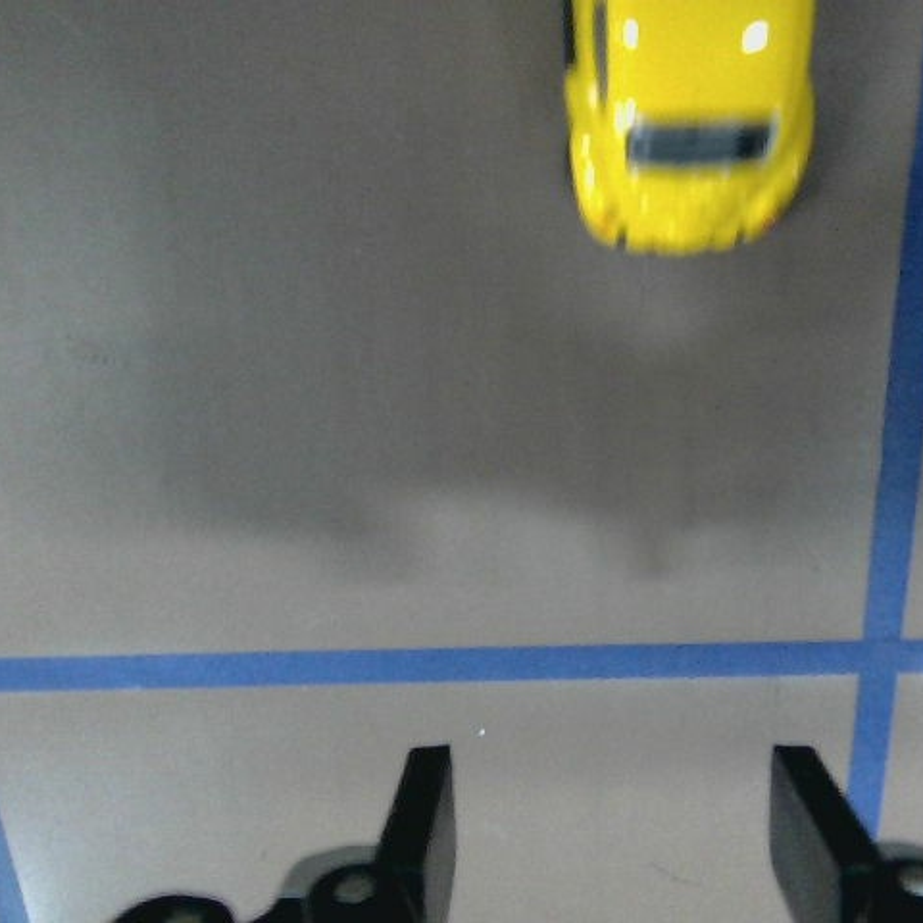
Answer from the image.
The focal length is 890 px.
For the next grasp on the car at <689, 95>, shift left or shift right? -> Right
